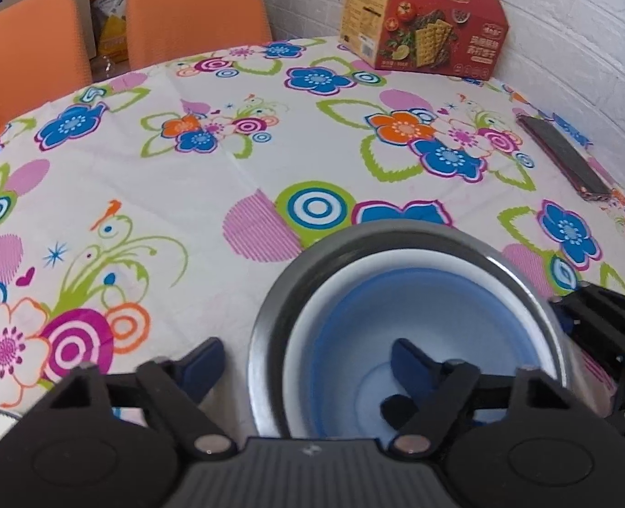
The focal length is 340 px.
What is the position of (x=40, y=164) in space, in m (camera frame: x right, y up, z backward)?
(-0.249, 0.084, -0.230)

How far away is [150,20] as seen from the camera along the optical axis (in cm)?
59.3

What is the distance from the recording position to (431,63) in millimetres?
407

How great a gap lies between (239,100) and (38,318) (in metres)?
0.260

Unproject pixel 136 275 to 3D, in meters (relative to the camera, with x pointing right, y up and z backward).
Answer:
(-0.101, -0.012, -0.177)

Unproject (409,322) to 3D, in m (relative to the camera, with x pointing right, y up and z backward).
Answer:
(0.042, -0.030, -0.142)

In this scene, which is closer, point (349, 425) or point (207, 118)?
point (349, 425)

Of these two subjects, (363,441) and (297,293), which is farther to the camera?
(297,293)

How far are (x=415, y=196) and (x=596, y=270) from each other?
0.184 metres

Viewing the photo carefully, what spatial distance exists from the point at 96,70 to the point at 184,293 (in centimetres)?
101.4

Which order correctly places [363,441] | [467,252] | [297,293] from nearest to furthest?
[363,441] → [297,293] → [467,252]

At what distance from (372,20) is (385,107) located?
0.150 metres

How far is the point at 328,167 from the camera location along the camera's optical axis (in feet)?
0.826

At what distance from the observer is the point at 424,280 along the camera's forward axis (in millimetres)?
136

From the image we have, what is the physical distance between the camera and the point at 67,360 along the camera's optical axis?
0.139m

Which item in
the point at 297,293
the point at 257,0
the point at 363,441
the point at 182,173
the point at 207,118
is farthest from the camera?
the point at 257,0

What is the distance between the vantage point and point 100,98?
0.987ft

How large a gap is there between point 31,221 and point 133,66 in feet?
2.118

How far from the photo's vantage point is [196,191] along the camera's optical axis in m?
0.223

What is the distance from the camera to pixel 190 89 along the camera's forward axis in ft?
1.048

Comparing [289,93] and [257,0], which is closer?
[289,93]

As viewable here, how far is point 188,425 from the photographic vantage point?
6.4 centimetres

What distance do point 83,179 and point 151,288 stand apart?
13.1 centimetres
